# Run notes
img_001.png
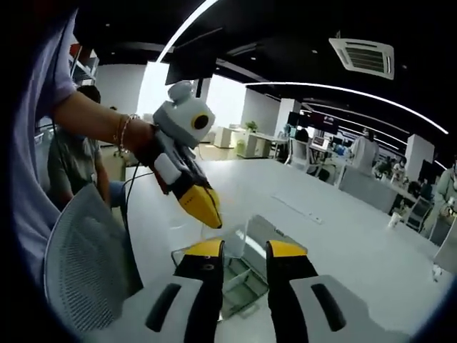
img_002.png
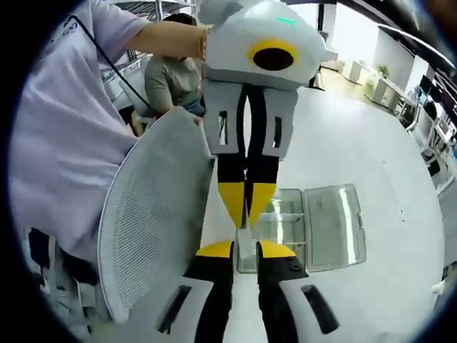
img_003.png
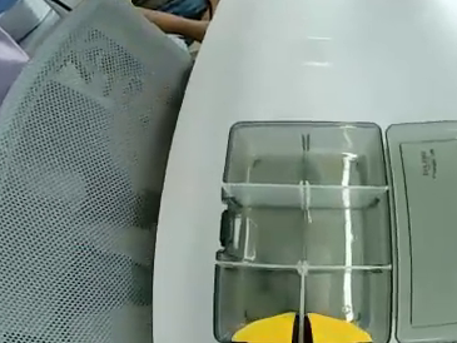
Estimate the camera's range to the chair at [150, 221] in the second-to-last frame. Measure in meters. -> 0.21 meters
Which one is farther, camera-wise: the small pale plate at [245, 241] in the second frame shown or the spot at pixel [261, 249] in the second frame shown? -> The small pale plate at [245, 241] in the second frame shown
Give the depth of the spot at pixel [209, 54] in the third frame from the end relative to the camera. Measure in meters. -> 0.66 meters
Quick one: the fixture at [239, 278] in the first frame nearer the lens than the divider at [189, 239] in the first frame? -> Yep
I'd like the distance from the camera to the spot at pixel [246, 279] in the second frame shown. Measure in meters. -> 0.23 meters
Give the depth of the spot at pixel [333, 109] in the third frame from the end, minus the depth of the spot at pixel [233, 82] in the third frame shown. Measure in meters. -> 4.60 meters
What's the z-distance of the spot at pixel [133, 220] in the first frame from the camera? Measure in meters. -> 0.34 meters
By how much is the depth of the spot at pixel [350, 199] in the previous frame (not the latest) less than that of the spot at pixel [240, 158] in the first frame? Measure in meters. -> 3.96 meters
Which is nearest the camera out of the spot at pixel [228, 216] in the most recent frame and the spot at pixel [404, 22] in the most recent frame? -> The spot at pixel [228, 216] in the most recent frame
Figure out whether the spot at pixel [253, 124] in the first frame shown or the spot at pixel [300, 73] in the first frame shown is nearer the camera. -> The spot at pixel [300, 73] in the first frame shown
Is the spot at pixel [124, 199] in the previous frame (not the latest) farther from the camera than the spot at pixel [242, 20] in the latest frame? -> Nope
